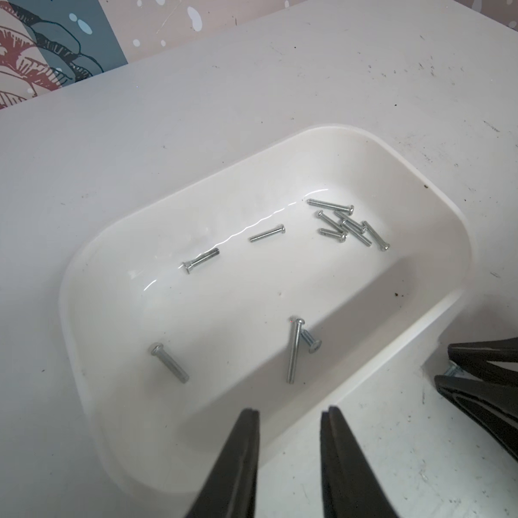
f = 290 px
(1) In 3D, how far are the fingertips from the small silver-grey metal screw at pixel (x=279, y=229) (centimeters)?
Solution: Around 18.5 cm to the small silver-grey metal screw at pixel (x=279, y=229).
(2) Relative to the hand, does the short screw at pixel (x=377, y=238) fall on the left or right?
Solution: Right, no doubt.
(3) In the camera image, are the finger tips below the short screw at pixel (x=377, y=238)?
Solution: Yes.
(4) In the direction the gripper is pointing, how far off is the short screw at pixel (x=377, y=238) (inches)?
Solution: Close to 7.0 in.
